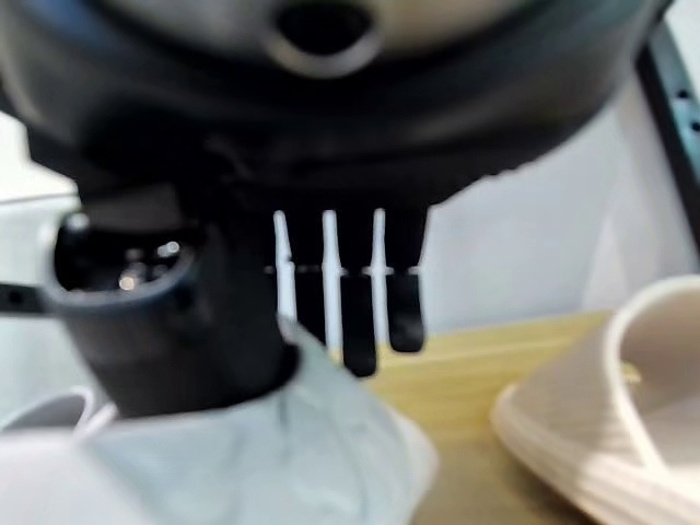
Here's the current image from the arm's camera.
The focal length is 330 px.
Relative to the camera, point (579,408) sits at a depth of 11.7 cm.
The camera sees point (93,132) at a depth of 4.7 cm.
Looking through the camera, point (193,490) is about 5.2 cm away.
